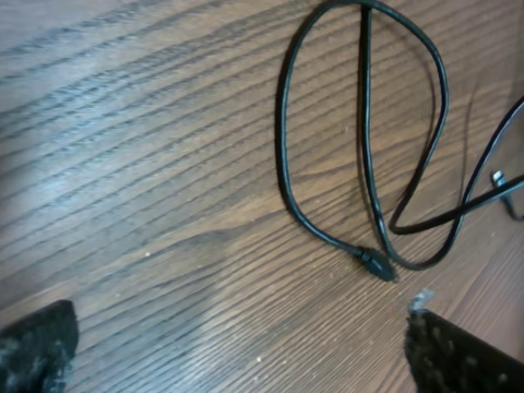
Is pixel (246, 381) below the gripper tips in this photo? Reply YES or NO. YES
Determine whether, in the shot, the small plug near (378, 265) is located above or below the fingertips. above
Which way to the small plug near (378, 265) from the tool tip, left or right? right
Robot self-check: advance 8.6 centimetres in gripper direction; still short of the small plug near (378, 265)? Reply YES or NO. YES
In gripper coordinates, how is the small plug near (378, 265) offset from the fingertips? right by 8.7 centimetres; down by 7.1 centimetres; forward by 11.9 centimetres
